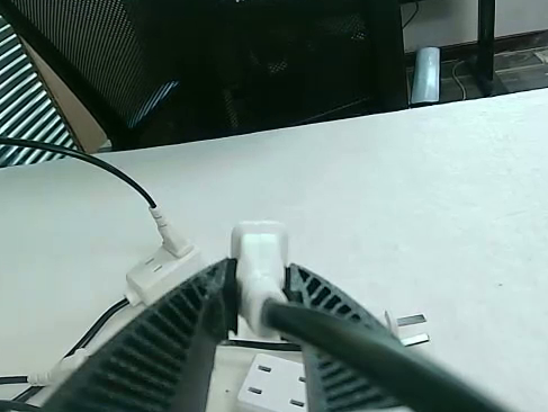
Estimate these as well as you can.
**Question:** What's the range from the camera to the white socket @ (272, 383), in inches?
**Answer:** 9.9 in

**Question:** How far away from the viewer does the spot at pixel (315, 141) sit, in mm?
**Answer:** 460 mm

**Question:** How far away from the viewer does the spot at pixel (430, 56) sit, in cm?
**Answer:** 85.0 cm

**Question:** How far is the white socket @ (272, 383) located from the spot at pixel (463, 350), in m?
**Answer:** 0.100 m

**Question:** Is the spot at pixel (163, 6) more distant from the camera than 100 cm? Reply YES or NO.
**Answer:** NO

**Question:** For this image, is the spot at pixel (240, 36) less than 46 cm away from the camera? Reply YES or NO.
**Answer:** NO

